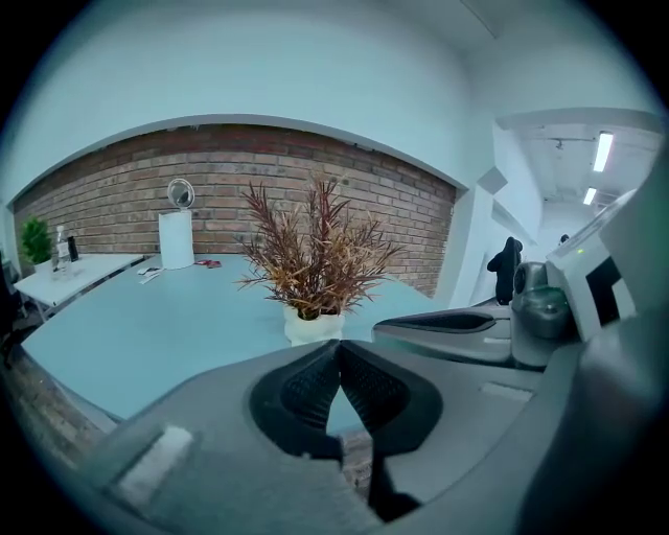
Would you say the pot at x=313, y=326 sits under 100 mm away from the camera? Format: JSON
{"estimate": false}
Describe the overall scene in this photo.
A wide-angle view shows robot grippers in front of a pale blue table in a room with white walls and a section of brick. A potted plant with spiky leaves stands on the table, with a round mirror and a few small items further back. To the left is a smaller table with other objects, and to the right the room opens into an area with ceiling lights.
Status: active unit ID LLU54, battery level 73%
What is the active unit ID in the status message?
LLU54
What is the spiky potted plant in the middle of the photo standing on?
The pale blue table
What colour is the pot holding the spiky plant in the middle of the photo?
White or cream
